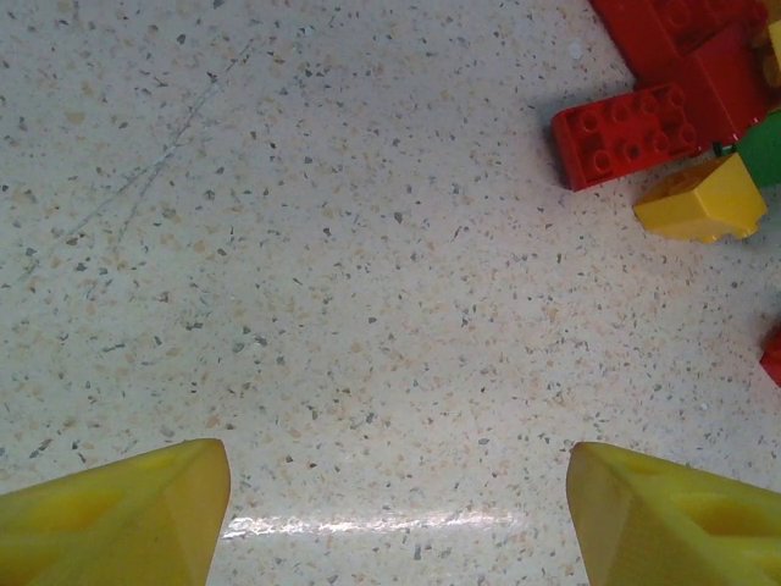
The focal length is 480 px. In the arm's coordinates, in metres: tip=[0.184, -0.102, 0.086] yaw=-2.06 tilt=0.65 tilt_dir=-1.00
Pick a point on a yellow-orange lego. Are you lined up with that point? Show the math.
Yellow-orange lego: at (712, 200)
Spot straight below the gripper: (320, 407)
Gap right in the image ≈ 0.150 m
Gap up in the image ≈ 0.079 m
Image right, in the arm's axes = (cos(yaw), sin(yaw)) = (cos(-2.06), sin(-2.06)) = (-0.470, -0.883)
Image up, in the arm's axes = (-sin(yaw), cos(yaw)) = (0.883, -0.470)
Move = gap right × image right + gap up × image up = 0.150 × (-0.470, -0.883) + 0.079 × (0.883, -0.470) = (-0.001, -0.170) m
New position = tip + move = (0.184, -0.102) + (-0.001, -0.170) = (0.183, -0.272) m
Distance to move = √((-0.001)² + (-0.170)²) = 0.170 m
Lined up (within 0.02 m)? 0.170 ≥ 0.02, so no
